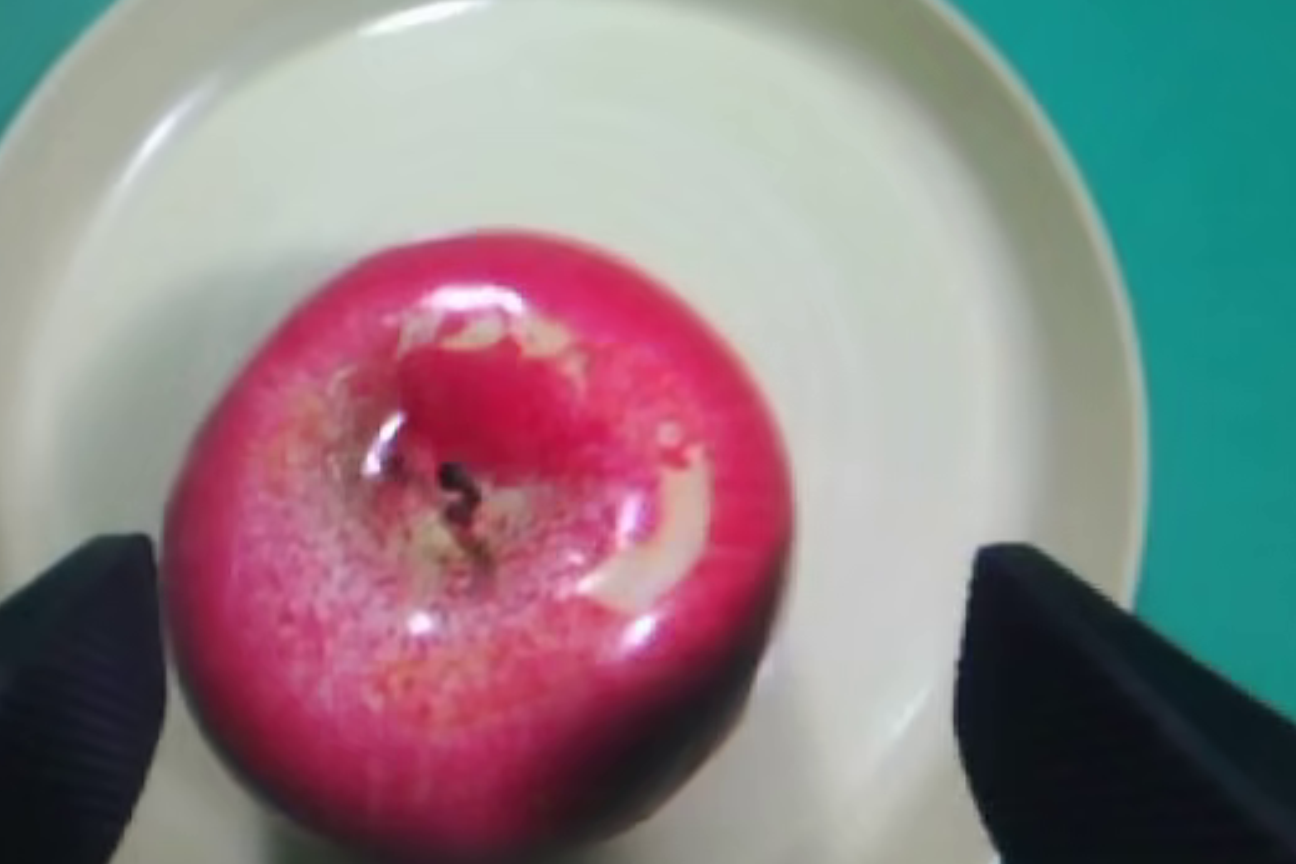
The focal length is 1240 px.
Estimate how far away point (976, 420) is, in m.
0.199
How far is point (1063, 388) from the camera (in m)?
0.195
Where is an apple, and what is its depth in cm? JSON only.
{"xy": [482, 515], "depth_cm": 13.2}
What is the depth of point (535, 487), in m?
0.132
